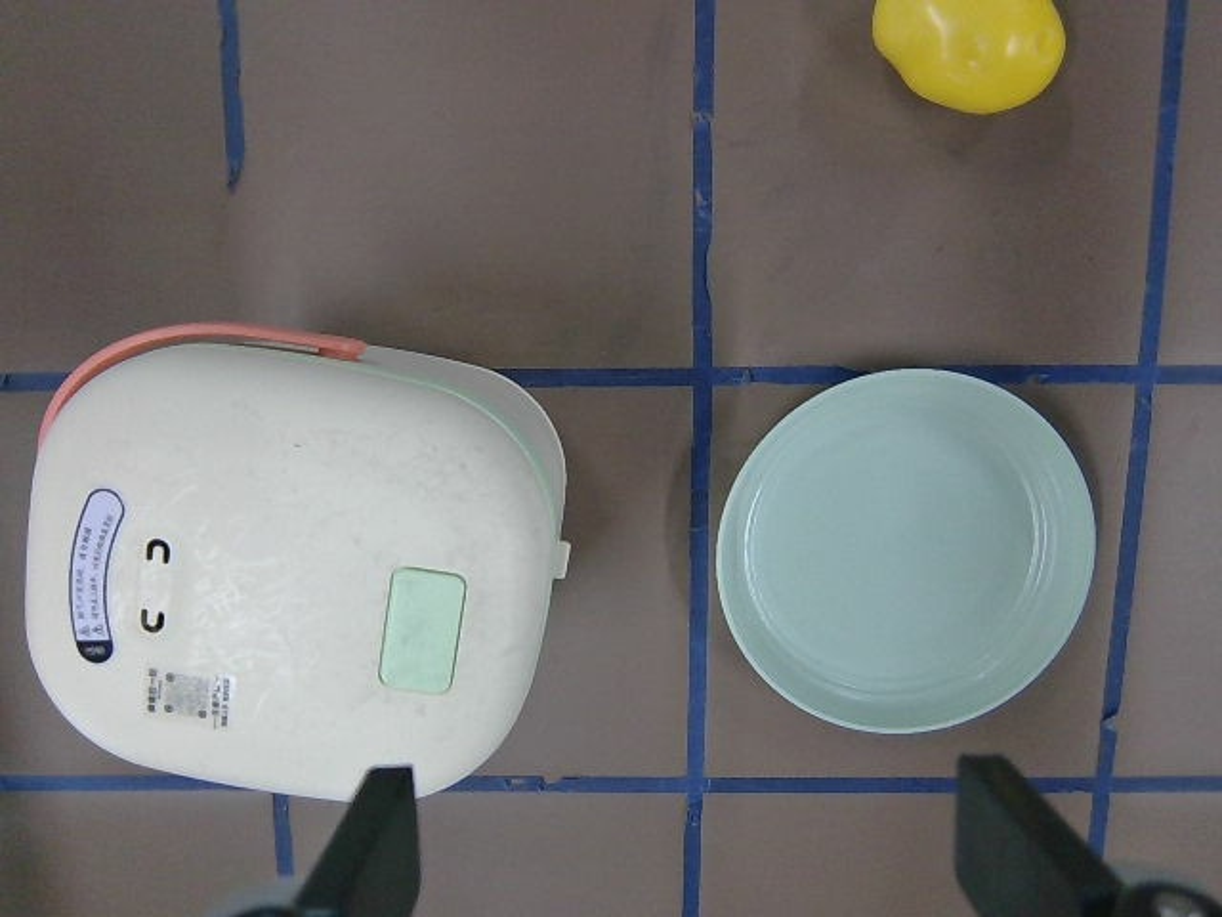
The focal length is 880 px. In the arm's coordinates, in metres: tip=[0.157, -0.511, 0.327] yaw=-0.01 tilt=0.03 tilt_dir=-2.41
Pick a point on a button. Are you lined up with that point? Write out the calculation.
Button: pixel (426, 597)
Where the gripper would land: (654, 494)
Error right in the image ≈ -0.082 m
Error up in the image ≈ -0.005 m
Image right, in the arm's axes = (cos(yaw), sin(yaw)) = (cos(-0.01), sin(-0.01)) = (1.000, -0.010)
Image up, in the arm's axes = (-sin(yaw), cos(yaw)) = (0.010, 1.000)
Move = error right × image right + error up × image up = -0.082 × (1.000, -0.010) + (-0.005) × (0.010, 1.000) = (-0.082, -0.004) m
Target = tip + move = (0.157, -0.511) + (-0.082, -0.004) = (0.075, -0.515) m
Length of the move = √((-0.082)² + (-0.004)²) = 0.082 m
Lined up (within 0.02 m)? 0.082 ≥ 0.02, so no
